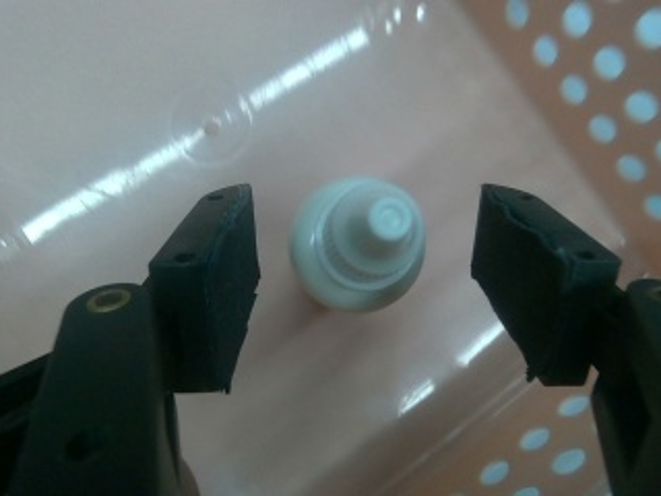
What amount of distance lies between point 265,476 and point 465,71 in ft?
0.490

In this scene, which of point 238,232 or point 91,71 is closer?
point 238,232

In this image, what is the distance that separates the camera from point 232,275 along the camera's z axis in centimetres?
9.1

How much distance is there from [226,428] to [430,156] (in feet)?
0.363

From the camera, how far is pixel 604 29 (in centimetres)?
11.5

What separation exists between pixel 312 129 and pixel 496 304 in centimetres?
8.5

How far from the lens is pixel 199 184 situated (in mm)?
147

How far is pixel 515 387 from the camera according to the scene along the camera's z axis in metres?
0.146

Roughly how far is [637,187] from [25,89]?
0.641 ft

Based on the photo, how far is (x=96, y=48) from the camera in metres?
0.148

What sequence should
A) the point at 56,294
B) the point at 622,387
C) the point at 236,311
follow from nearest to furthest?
1. the point at 622,387
2. the point at 236,311
3. the point at 56,294

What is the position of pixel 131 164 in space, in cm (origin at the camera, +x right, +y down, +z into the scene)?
(-6.4, -2.7, 14.6)

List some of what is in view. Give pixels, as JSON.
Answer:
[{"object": "small white bottle", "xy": [356, 255]}]

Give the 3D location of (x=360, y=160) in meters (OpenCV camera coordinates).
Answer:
(0.010, -0.029, 0.150)

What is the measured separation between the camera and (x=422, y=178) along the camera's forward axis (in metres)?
0.151

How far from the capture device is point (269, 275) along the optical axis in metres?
0.145

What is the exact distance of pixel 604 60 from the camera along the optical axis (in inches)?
4.74

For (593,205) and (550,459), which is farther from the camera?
(593,205)
